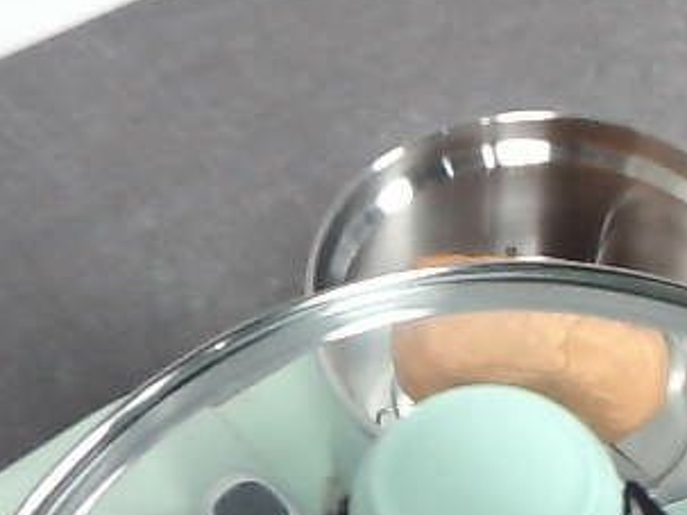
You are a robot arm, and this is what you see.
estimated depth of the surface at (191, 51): 0.63 metres
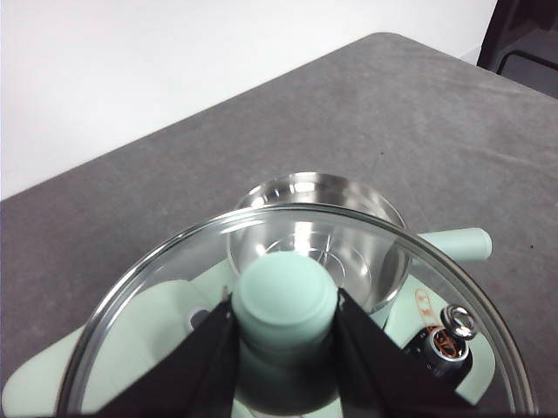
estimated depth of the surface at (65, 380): 0.14 metres
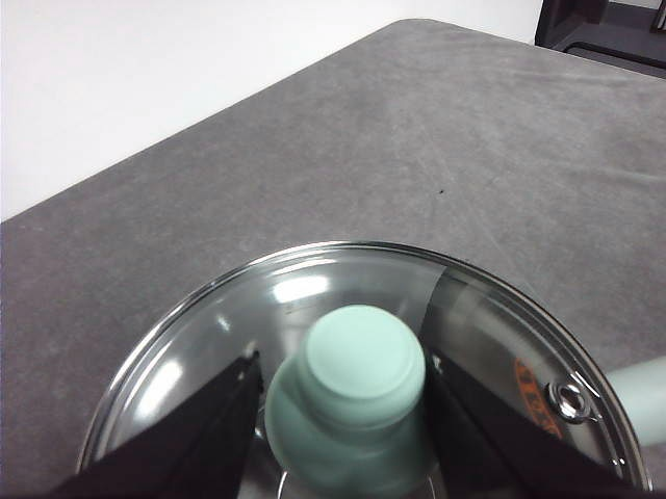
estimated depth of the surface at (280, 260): 0.20 metres
